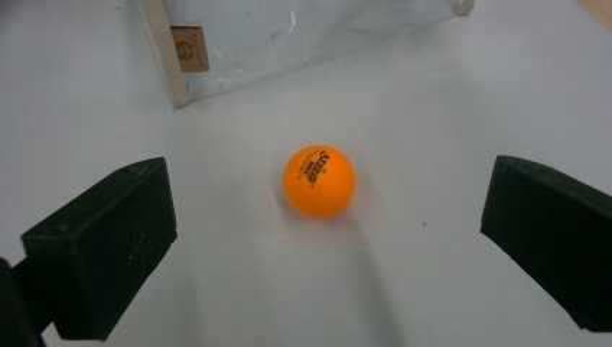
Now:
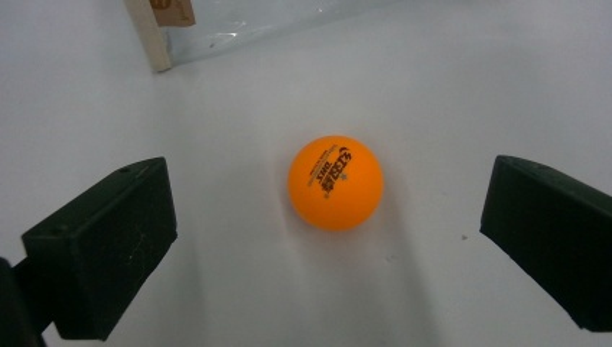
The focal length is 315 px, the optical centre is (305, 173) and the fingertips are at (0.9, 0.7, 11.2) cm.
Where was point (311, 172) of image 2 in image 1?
[299, 170]
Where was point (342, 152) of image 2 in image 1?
[322, 154]
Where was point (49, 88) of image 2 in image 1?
[87, 122]
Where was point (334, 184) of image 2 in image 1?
[317, 176]
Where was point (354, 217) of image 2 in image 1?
[333, 203]
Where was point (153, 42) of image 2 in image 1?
[176, 84]
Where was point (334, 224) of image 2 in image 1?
[318, 209]
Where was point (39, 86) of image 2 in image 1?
[79, 121]
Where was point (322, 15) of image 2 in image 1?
[306, 61]
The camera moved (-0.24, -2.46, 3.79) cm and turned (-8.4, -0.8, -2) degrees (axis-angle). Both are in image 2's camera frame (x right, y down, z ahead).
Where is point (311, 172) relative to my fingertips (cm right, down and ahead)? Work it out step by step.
Match in image 1: (299, 170)
Lens distortion: small
Corrected for the turn = (299, 170) rotated by (8.4, 0.8, 2) degrees = (304, 123)
Parallax in y = 123 - 172 = -49 px
Pixels from centre = 123 - 173 = -50 px
Depth = (focal length * move down - pixels from centre * move ahead) / parallax = (315 * (-2.46) - (-50) * 3.79) / (-49) = (-774.9 - (-189.5)) / (-49) = -585.4 / (-49) = 11.9 cm
Right of the camera = (x - centre x) * depth / focal length = (311 - 305) * 11.9 / 315 = 0.2 cm
Down from the camera = (y - centre y) * depth / focal length = (172 - 173) * 11.9 / 315 = 0.0 cm
From the fingertips = (right, down, depth) - fingertips = (0.2, 0.0, 11.9) - (0.9, 0.7, 11.2) = (-0.7, -0.7, 0.7) cm
Would the fingertips close on that exact spot? maybe
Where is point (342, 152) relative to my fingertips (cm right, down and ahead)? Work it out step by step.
Match in image 1: (322, 154)
Lens distortion: small
Corrected for the turn = (322, 154) rotated by (8.4, 0.8, 2) degrees = (328, 108)
Parallax in y = 108 - 152 = -44 px
Pixels from centre = 108 - 173 = -65 px
Depth = (focal length * move down - pixels from centre * move ahead) / parallax = (315 * (-2.46) - (-65) * 3.79) / (-44) = (-774.9 - (-246.35)) / (-44) = -528.55 / (-44) = 12.0 cm
Right of the camera = (x - centre x) * depth / focal length = (342 - 305) * 12.0 / 315 = 1.4 cm
Down from the camera = (y - centre y) * depth / focal length = (152 - 173) * 12.0 / 315 = -0.8 cm
From the fingertips = (right, down, depth) - fingertips = (1.4, -0.8, 12.0) - (0.9, 0.7, 11.2) = (0.5, -1.5, 0.8) cm
Would the fingertips close on that exact spot? maybe
